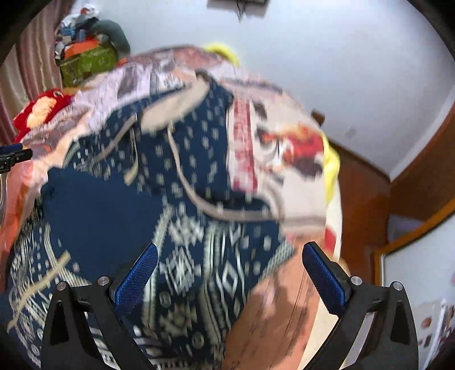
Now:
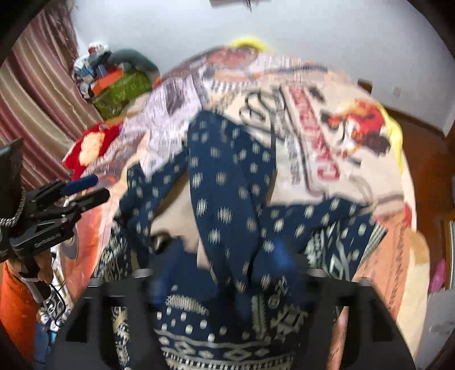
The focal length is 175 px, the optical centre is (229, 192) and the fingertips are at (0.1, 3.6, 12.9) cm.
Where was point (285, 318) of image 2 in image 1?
[175, 318]
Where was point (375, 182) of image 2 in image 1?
[294, 202]
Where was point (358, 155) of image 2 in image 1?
[283, 174]
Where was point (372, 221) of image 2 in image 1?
[281, 237]
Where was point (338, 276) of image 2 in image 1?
[231, 286]
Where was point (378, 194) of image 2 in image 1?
[294, 213]
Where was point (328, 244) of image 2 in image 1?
[231, 251]
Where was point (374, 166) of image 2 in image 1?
[298, 187]
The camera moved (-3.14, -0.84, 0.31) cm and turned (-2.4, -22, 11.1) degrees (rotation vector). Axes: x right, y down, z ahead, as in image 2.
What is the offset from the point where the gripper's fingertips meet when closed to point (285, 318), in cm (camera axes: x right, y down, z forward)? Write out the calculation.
Same point in image 1: (175, 318)
Lens distortion: too large to triangulate
Depth ≈ 13.4 cm
Right of the camera ≈ 5.6 cm
Down from the camera ≈ 12.5 cm
Offset = (right, down, depth) - fingertips = (5.6, 12.5, 13.4) - (0.1, 3.6, 12.9) = (5.5, 8.9, 0.5) cm
Would closing now pinch that exact spot? no
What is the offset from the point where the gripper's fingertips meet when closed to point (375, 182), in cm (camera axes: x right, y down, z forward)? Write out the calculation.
Same point in image 1: (294, 202)
Lens distortion: too large to triangulate
Depth ≈ 19.1 cm
Right of the camera ≈ 21.6 cm
Down from the camera ≈ -1.5 cm
Offset = (right, down, depth) - fingertips = (21.6, -1.5, 19.1) - (0.1, 3.6, 12.9) = (21.5, -5.1, 6.2) cm
Would closing now pinch that exact spot? no
